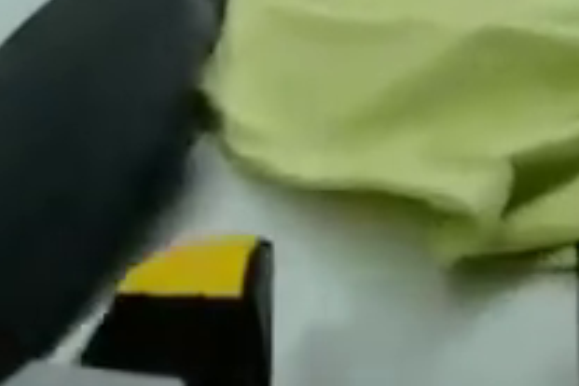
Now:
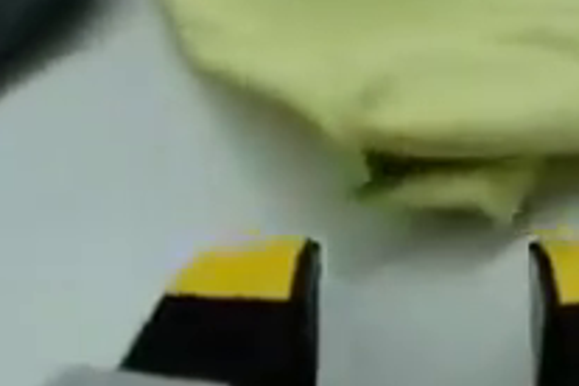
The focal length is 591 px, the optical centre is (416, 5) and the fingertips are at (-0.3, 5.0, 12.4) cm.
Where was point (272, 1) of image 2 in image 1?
[351, 128]
